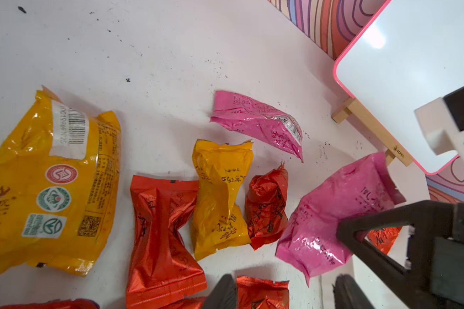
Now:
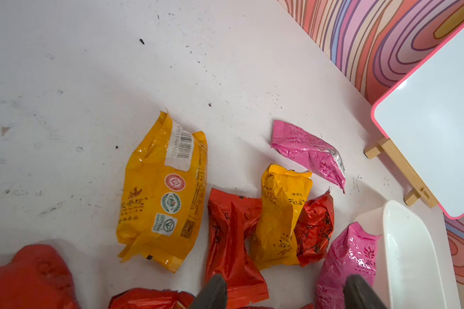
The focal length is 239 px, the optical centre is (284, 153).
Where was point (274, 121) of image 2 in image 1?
[217, 92]
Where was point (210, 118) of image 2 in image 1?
[129, 95]
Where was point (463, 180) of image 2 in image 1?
hidden
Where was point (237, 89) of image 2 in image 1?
[165, 59]
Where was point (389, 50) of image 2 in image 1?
[351, 2]
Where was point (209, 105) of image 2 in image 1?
[127, 80]
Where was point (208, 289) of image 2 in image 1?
on the gripper
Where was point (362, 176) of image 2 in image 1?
[330, 143]
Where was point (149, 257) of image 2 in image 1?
[40, 265]
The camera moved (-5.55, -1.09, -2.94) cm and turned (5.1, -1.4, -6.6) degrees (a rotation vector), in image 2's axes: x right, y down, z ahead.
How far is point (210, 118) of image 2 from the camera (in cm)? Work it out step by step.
Same point in image 1: (129, 95)
Lens distortion: small
With the camera's turn undone = (129, 95) rotated by (-5.1, 1.4, 6.6) degrees = (146, 101)
Disparity in x = 146 - 210 = -64 px
Pixels from centre = 146 - 284 = -138 px
Depth = (focal length * move right - pixels from centre * move ahead) / disparity = (239 * (-5.55) - (-138) * (-2.94)) / (-64) = (-1326.45 - 405.72) / (-64) = -1732.17 / (-64) = 27.1 cm
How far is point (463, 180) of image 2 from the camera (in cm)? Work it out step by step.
Same point in image 1: hidden, so can't triangulate
Estimated depth: about 50.6 cm
